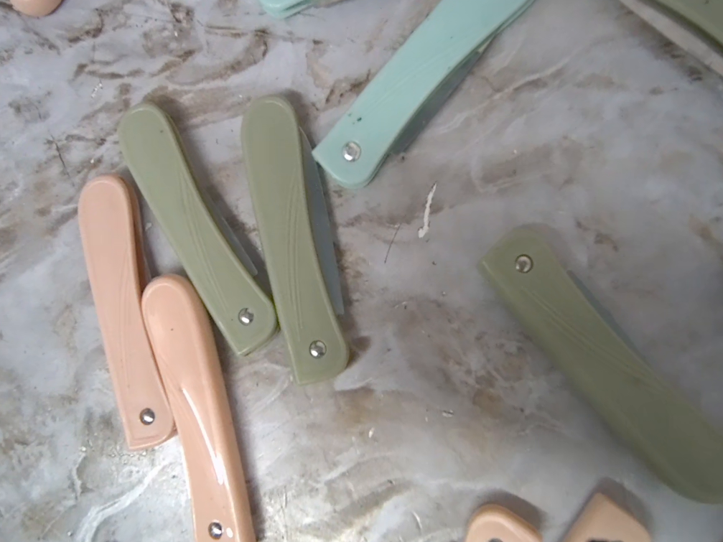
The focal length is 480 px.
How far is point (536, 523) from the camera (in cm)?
16.4
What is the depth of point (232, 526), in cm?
17.2
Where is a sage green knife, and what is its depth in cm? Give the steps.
Position in the image: (647, 411)
Endpoints: (583, 398), (634, 351)
Apparent size = sqrt((634 - 583)**2 + (398 - 351)**2) = 69 px
True size ~ 2.1 cm
Distance = focal length * true size / apparent size = 480 * 2.1 / 69 = 14.6 cm
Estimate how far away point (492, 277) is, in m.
0.16
